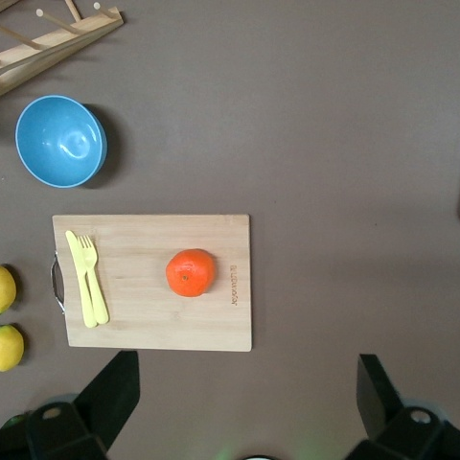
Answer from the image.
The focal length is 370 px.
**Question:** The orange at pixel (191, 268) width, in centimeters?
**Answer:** To grasp the orange at pixel (191, 268), the gripper must open about 7.4 cm.

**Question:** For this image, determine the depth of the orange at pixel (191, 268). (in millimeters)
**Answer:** Measured from the camera, the orange at pixel (191, 268) is 562 mm away.

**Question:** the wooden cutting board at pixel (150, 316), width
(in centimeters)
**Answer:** The real-world width of the wooden cutting board at pixel (150, 316) is close to 32.3 cm.

